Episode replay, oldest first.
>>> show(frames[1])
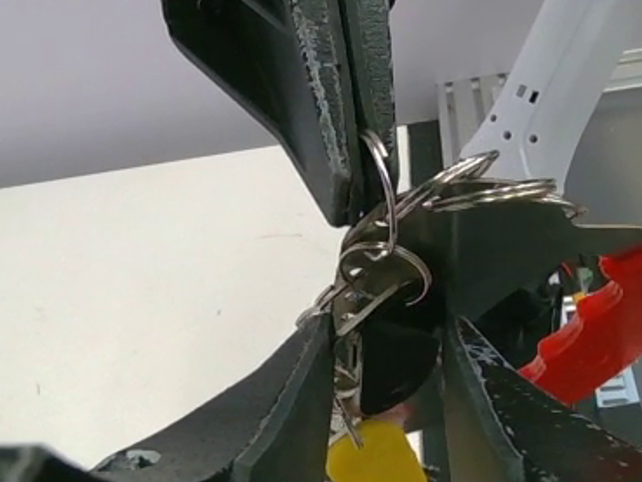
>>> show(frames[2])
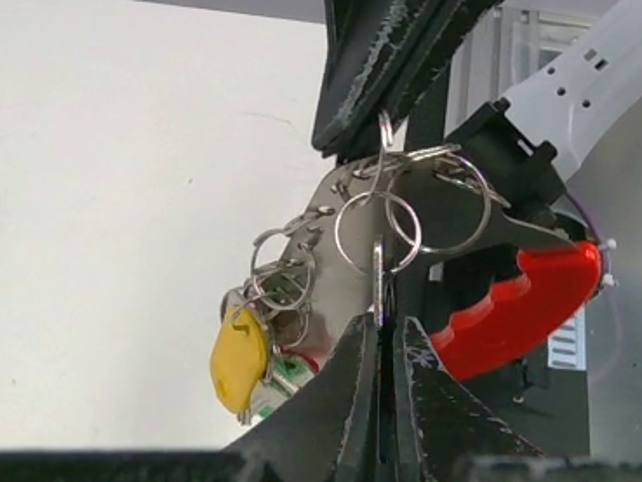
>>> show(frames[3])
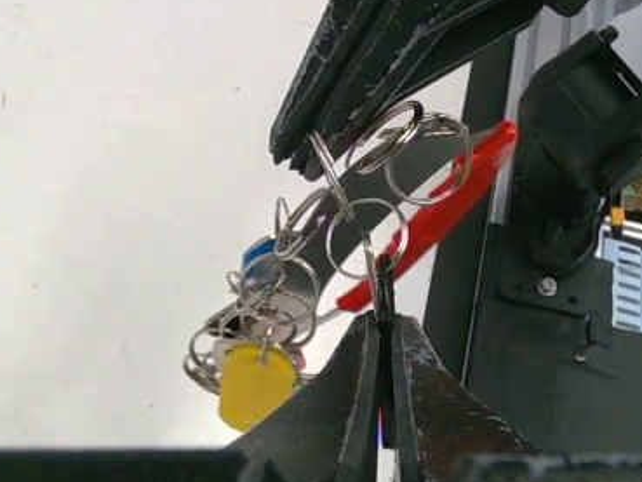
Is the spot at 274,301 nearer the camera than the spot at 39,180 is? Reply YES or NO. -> YES
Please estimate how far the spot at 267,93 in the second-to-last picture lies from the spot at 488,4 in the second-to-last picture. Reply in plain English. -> The direct distance between the spot at 267,93 in the second-to-last picture and the spot at 488,4 in the second-to-last picture works out to 535mm.
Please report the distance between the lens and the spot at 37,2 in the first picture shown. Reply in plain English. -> The picture puts the spot at 37,2 in the first picture shown at a depth of 714mm.
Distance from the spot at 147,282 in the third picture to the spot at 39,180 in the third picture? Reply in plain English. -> Straight-line distance, the spot at 39,180 in the third picture to the spot at 147,282 in the third picture: 113mm.
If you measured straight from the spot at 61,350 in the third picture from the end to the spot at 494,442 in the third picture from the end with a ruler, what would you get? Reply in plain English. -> The estimated distance from the spot at 494,442 in the third picture from the end to the spot at 61,350 in the third picture from the end is 634mm.
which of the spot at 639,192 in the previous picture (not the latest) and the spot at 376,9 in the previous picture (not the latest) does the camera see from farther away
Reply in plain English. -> Of the two, the spot at 639,192 in the previous picture (not the latest) and the spot at 376,9 in the previous picture (not the latest), the farther is the spot at 639,192 in the previous picture (not the latest).
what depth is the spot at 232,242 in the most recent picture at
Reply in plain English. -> Seen from the camera, the spot at 232,242 in the most recent picture lies at a depth of 491mm.
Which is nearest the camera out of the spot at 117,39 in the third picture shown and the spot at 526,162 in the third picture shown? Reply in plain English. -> When the spot at 117,39 in the third picture shown and the spot at 526,162 in the third picture shown are compared by distance to the camera, the closer is the spot at 526,162 in the third picture shown.
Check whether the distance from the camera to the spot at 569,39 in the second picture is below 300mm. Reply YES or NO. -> NO
